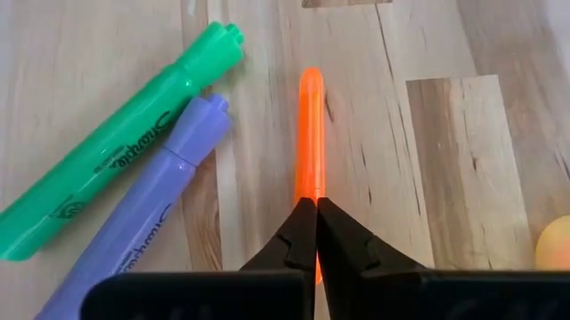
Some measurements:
Left of the end effector or right of it, where's the purple marker at pixel (119, 244)? left
I want to know how far the green marker at pixel (60, 195) is from the camera. Measure in m. Roughly is fine. Just the number. 0.09
How far left or right should I steer the arm to line up with the green marker at pixel (60, 195) in m? Roughly is fine. 0.08 to the left
Relative to the gripper's current aim, how far over and up or down is the orange marker at pixel (312, 164) in m? Roughly is fine. 0.00 to the left / 0.02 up
